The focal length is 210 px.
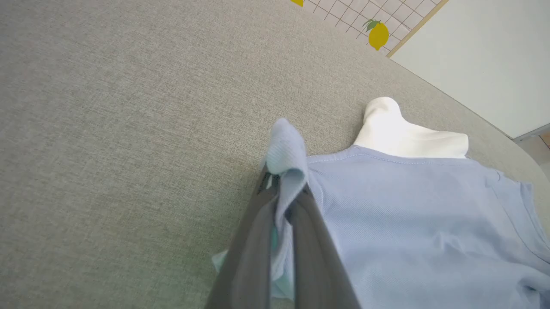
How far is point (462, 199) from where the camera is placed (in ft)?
0.724

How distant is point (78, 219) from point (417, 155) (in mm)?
297

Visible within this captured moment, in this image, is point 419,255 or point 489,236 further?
point 489,236

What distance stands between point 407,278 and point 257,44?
0.829 feet

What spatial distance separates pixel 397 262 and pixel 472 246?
0.355 feet

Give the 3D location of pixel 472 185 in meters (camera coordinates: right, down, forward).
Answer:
(0.237, 0.046, 0.242)

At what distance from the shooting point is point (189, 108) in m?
0.159

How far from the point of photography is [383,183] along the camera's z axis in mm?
191

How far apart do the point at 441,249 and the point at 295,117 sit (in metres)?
0.182

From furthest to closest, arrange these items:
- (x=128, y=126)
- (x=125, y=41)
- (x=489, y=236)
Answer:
1. (x=489, y=236)
2. (x=125, y=41)
3. (x=128, y=126)

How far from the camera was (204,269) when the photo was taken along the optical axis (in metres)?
0.124

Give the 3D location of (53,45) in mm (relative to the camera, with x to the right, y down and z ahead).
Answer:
(-163, -75, 144)

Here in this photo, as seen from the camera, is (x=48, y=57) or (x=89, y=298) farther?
(x=48, y=57)

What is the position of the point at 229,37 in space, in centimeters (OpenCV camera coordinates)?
(-4.5, -10.9, 20.9)

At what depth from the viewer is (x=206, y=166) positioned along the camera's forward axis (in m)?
0.146

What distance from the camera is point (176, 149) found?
0.144 m

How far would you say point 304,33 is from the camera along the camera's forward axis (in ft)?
0.884

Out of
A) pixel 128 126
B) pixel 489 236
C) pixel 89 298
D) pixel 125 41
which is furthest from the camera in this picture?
pixel 489 236

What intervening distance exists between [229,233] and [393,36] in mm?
914

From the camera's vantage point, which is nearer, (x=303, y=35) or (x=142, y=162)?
(x=142, y=162)

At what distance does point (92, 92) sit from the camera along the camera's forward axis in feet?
0.460

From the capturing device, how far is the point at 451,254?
0.187 meters

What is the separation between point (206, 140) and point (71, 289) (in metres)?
0.110
